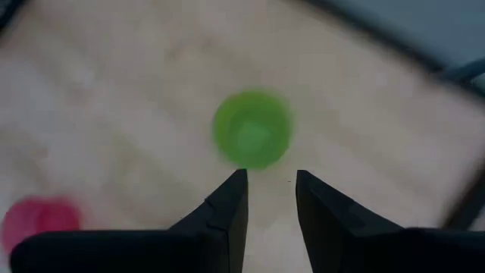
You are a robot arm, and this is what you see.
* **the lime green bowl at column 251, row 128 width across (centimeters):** 13
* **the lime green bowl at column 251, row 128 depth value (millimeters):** 410
